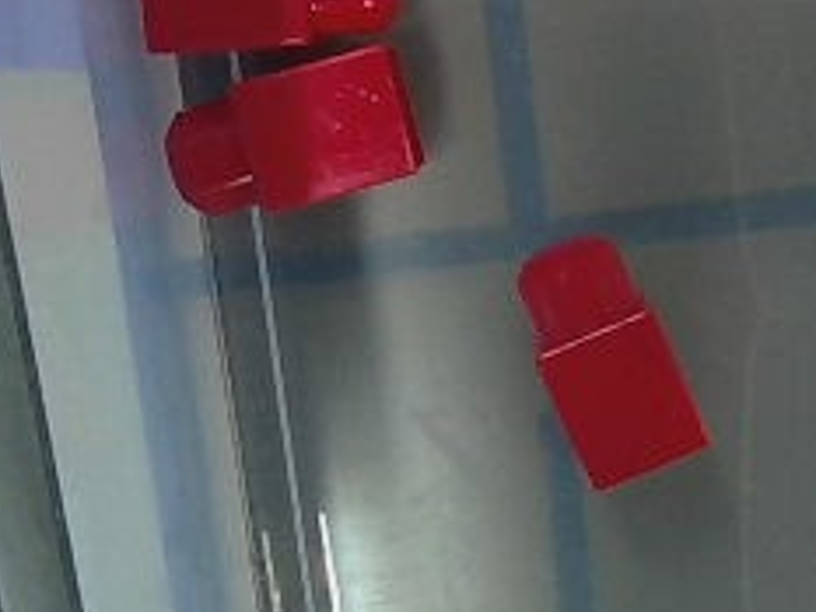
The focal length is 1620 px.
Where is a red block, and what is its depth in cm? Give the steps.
Pixel: (611, 372)
Edge pixels: (556, 245), (653, 470)
Size in the image = sqrt((653 - 556)^2 + (470 - 245)^2) = 245 px
Real size ≈ 6.0 cm
Distance = focal length * real size / size in the image = 1620 * 6.0 / 245 = 39.7 cm
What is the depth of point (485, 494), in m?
0.435
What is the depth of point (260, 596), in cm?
44.0
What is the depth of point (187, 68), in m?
0.398
